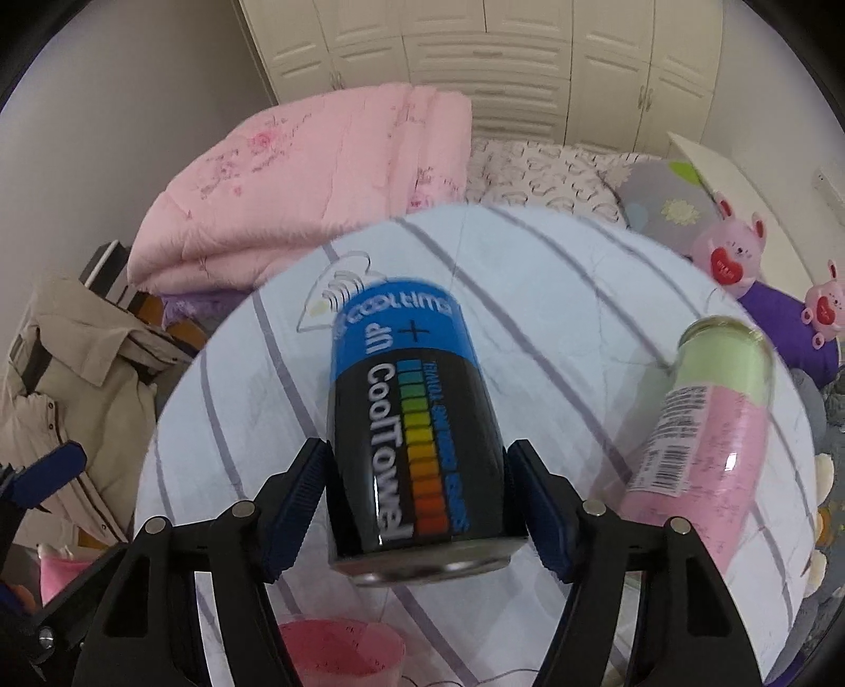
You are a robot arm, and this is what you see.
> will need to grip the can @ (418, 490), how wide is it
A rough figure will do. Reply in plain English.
The width of the can @ (418, 490) is 56 mm.
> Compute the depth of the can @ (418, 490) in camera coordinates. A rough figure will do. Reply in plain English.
The can @ (418, 490) appears at a camera distance of 83 mm.
